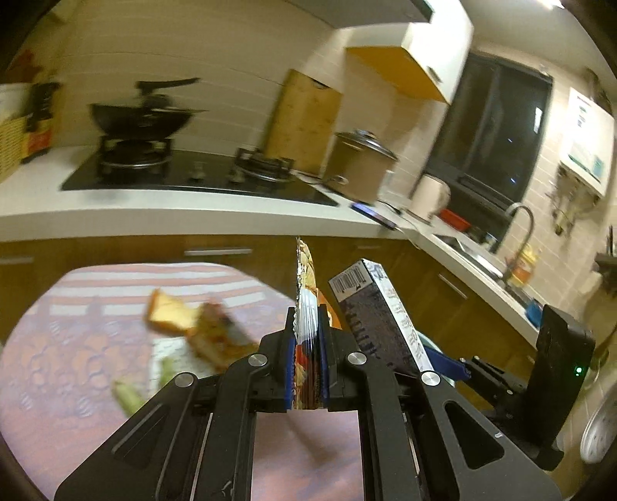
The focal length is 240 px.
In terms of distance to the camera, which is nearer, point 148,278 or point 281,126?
point 148,278

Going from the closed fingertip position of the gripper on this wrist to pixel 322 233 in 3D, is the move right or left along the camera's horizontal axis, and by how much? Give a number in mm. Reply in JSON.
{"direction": "right", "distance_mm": 34}

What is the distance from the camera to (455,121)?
4.047ft

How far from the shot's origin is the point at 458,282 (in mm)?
746

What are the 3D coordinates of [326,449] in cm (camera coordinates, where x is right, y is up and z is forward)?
(2.1, -23.4, 21.4)

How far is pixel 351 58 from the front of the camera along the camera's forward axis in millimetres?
865

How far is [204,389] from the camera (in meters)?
0.06

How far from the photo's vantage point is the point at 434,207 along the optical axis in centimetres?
106.2

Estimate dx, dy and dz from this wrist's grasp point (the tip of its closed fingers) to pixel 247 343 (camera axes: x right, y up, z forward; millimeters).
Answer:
(-61, -53, 90)

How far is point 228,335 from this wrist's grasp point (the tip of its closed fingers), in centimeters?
13.5

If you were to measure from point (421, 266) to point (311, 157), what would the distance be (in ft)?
2.27

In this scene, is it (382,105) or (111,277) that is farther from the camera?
(382,105)

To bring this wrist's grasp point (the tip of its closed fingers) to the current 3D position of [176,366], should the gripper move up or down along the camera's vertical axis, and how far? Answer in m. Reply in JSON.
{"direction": "down", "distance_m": 0.097}

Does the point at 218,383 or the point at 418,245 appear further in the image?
the point at 418,245

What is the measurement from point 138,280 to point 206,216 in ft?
0.54

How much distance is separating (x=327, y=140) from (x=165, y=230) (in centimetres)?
93.5

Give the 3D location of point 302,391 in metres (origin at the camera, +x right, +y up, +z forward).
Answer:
(-0.002, -0.051, 0.079)

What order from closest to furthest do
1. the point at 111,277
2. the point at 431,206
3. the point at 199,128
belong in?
the point at 111,277 < the point at 199,128 < the point at 431,206

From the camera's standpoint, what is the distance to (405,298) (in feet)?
3.06

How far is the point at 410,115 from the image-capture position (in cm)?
113.9

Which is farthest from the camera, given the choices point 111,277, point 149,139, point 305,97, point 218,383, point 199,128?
point 305,97

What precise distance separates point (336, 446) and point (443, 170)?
1596 millimetres

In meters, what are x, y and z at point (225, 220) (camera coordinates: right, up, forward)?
(-0.153, 0.064, 0.415)

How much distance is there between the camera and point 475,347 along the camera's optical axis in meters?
0.67

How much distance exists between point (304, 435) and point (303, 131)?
3.503ft

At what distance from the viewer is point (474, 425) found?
0.134 ft

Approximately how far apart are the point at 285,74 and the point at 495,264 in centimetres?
141.0
